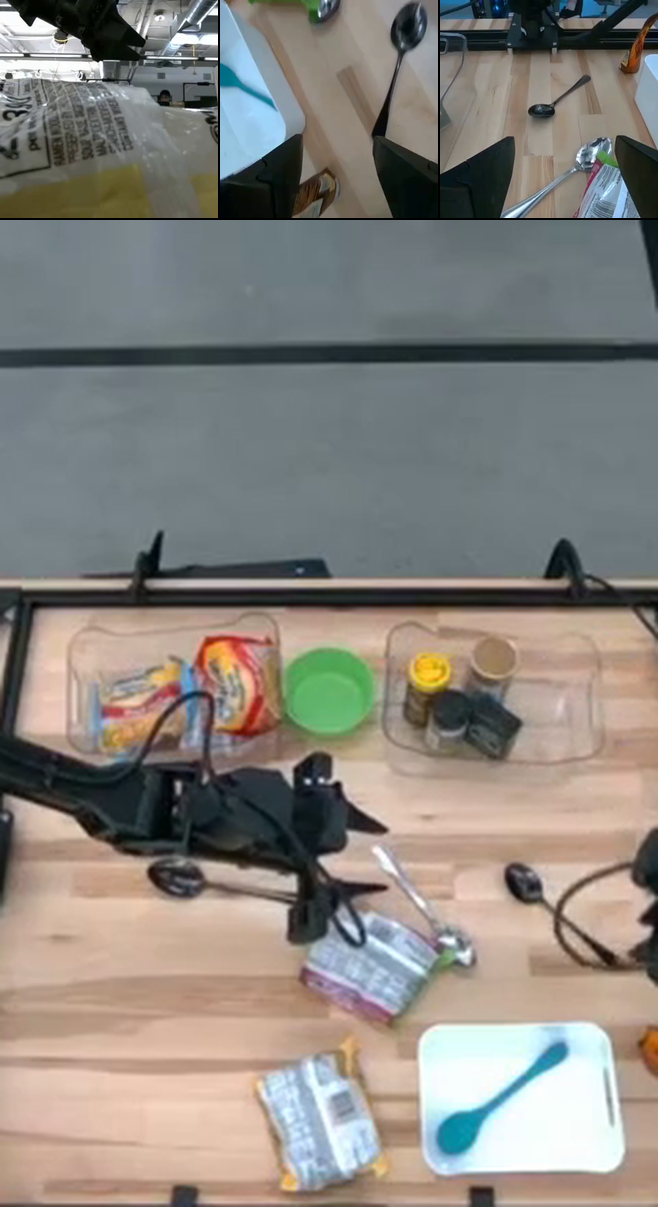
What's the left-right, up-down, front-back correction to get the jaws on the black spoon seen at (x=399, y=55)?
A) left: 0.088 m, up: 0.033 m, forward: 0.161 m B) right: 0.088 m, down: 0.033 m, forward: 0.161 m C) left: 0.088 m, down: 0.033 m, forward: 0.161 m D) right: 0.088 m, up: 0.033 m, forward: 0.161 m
D) right: 0.088 m, up: 0.033 m, forward: 0.161 m
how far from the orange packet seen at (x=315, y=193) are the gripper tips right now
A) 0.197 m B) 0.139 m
B) 0.139 m
